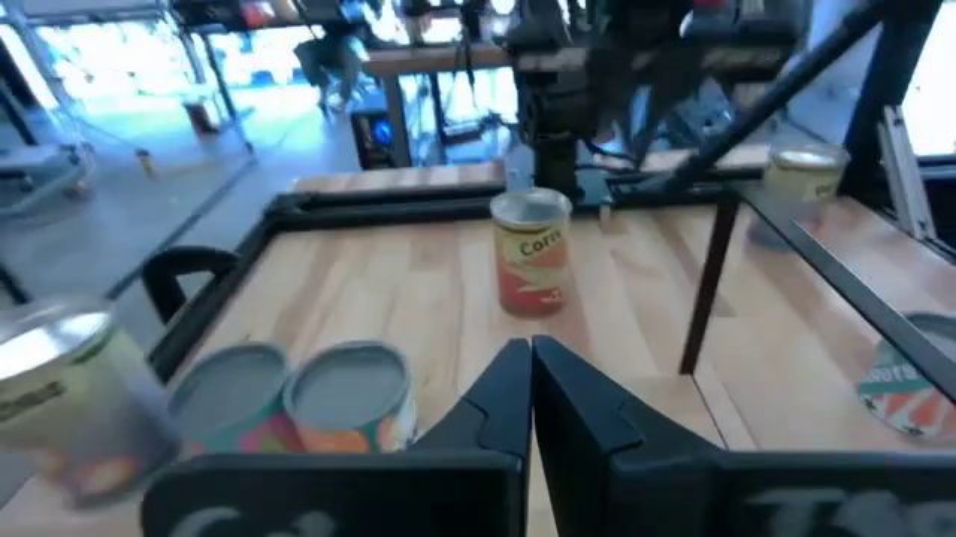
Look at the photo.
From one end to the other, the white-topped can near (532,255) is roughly 0.11 metres.
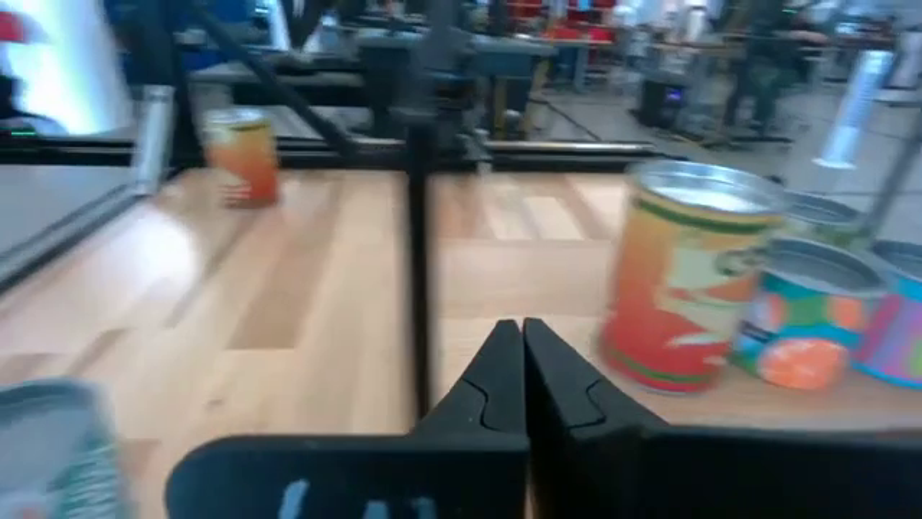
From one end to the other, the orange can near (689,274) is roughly 0.11 metres.
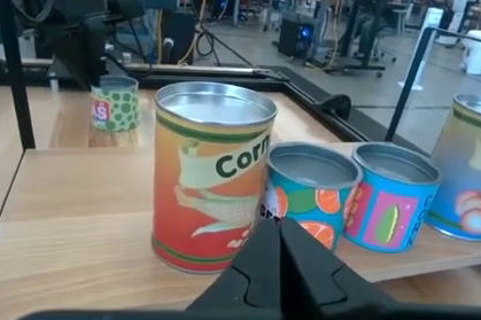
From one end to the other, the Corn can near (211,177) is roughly 0.12 metres.
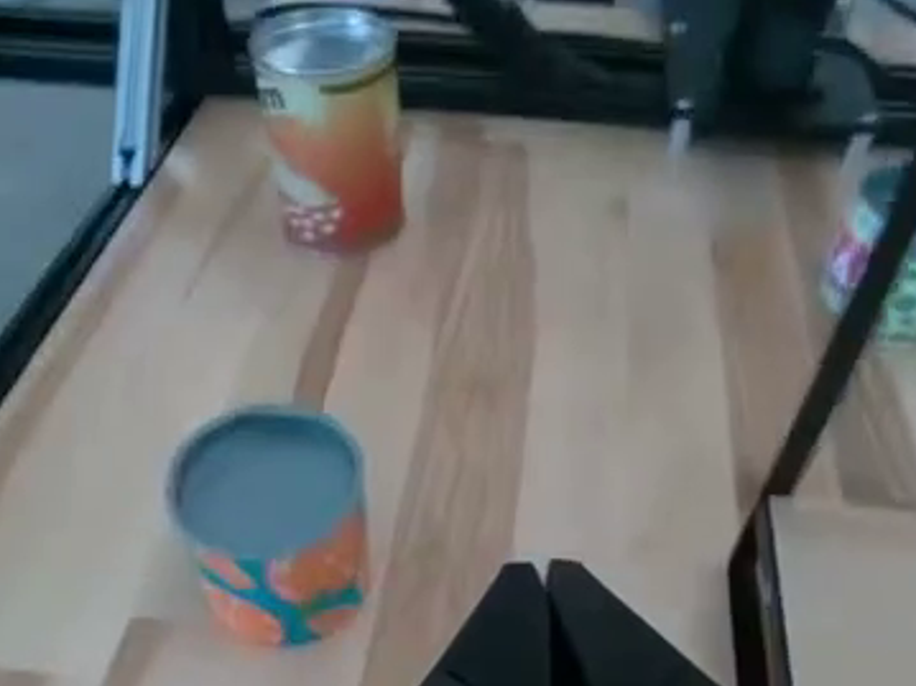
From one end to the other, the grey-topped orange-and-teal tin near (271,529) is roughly 0.08 metres.
